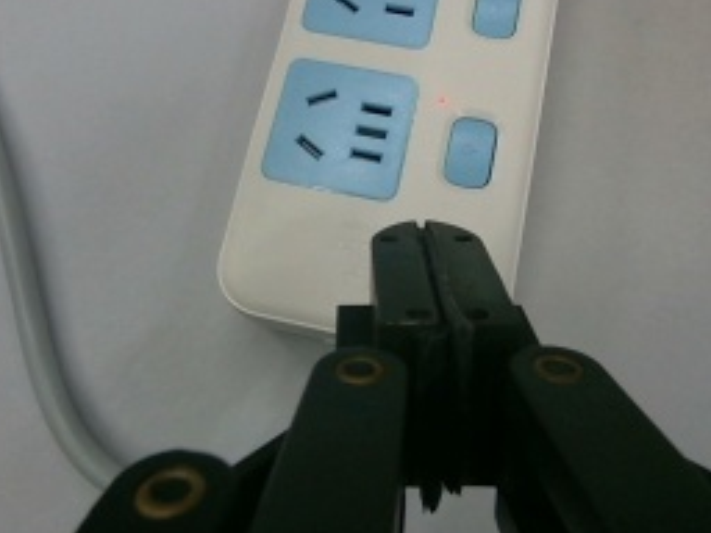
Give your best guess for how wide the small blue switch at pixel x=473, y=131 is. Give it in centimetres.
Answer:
1.2 cm wide.
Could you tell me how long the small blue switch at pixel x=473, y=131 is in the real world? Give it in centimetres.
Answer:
Approximately 1.8 cm.
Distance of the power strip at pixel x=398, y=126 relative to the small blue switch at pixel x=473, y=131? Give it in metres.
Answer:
Looks like 0.019 m.
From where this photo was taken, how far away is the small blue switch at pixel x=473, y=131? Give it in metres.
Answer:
Its depth is about 0.151 m.
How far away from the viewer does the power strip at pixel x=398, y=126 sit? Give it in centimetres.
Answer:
About 15.1 cm.
